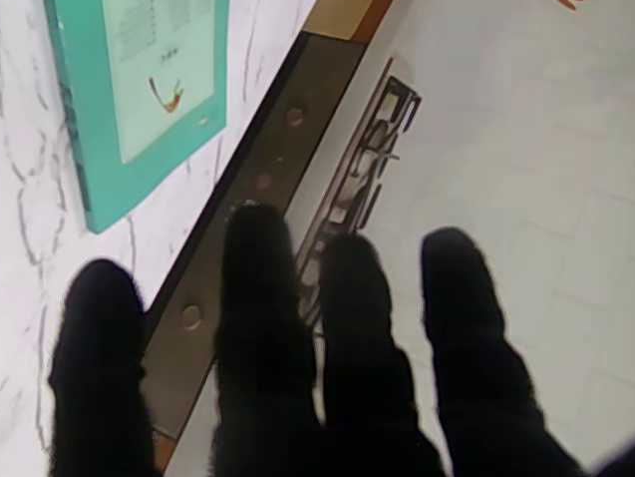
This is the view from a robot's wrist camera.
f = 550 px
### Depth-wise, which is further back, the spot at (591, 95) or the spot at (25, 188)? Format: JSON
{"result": "spot at (591, 95)"}

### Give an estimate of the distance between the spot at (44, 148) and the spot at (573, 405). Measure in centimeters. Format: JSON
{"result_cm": 53.3}

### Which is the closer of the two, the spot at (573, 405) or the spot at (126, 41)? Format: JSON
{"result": "spot at (126, 41)"}

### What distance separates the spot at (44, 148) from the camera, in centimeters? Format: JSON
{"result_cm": 27.4}

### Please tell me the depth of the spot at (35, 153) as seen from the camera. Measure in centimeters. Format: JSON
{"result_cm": 26.9}

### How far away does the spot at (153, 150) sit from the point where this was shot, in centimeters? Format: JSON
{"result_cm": 37.8}

